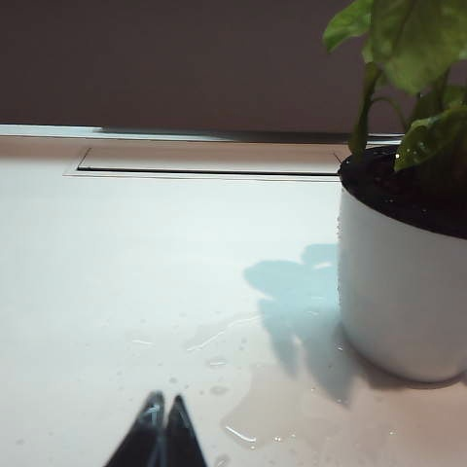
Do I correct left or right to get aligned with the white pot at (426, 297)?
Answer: Right
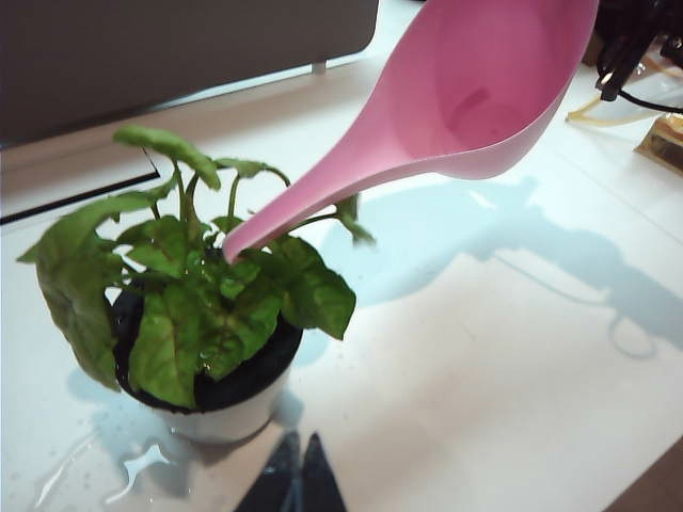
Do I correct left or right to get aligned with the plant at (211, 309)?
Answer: Left
